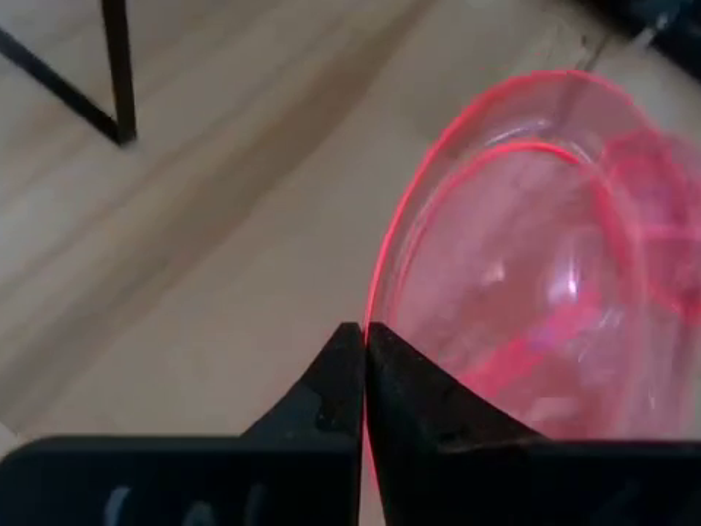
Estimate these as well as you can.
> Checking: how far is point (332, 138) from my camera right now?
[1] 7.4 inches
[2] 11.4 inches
2
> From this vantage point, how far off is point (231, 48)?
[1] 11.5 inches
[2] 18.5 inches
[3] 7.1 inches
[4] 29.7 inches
1
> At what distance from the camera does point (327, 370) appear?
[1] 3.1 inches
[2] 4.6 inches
1
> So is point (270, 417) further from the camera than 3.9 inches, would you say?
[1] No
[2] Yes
1
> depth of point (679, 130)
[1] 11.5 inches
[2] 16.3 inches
2
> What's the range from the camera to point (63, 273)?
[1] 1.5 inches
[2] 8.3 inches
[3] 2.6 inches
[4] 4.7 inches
2
